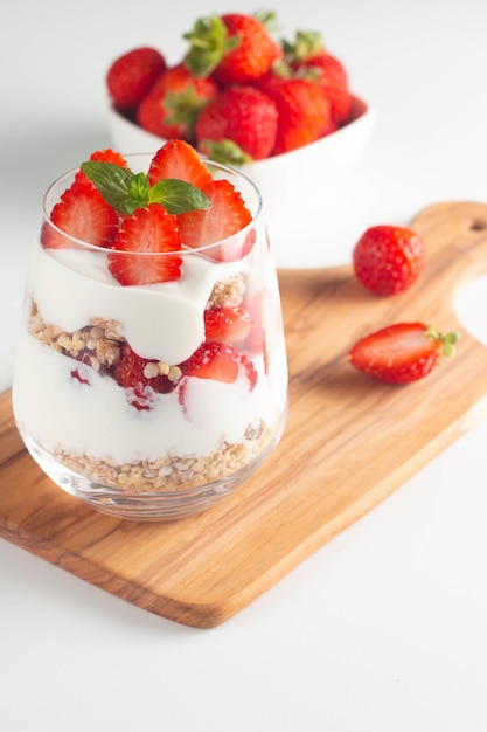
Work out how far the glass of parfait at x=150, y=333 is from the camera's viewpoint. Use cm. ~58.8 centimetres
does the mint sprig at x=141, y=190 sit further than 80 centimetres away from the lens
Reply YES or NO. NO
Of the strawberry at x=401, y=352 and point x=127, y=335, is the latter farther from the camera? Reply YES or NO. NO
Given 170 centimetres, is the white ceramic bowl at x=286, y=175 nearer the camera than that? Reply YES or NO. YES
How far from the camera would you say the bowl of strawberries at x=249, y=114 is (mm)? ~812 millimetres
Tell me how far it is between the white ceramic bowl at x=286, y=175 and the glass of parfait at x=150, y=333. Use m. ~0.250 metres
